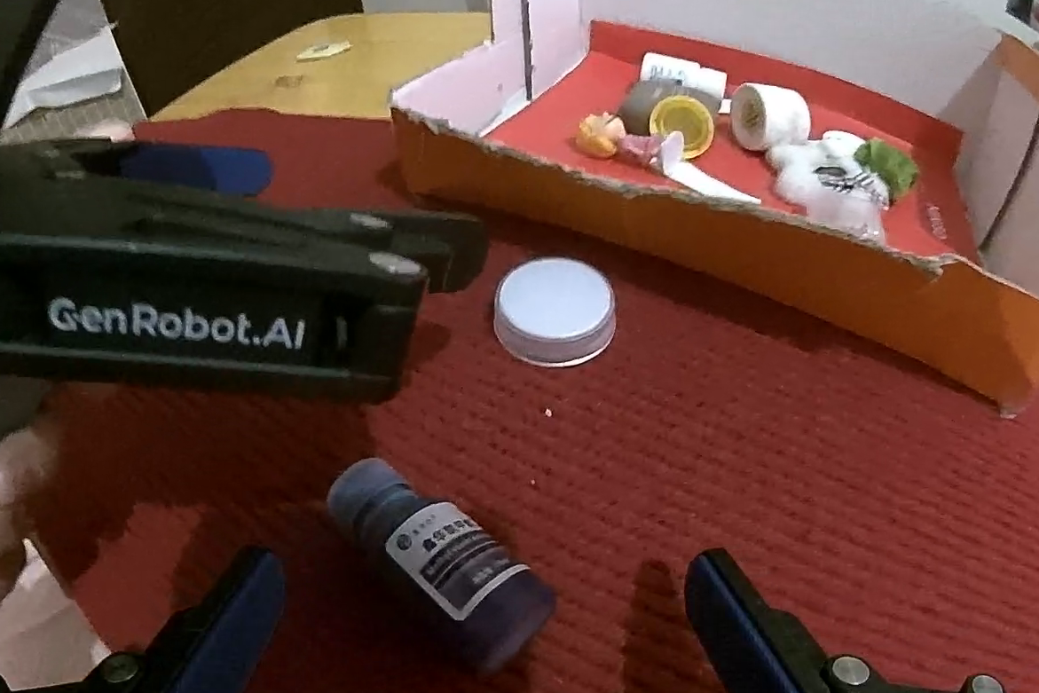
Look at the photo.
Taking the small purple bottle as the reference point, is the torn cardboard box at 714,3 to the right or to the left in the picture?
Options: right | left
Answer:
right
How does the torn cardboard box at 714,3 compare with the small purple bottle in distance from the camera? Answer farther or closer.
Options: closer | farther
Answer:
farther
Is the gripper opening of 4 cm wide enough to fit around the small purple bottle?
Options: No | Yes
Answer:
Yes
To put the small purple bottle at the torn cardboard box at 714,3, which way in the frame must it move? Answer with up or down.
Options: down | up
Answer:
up
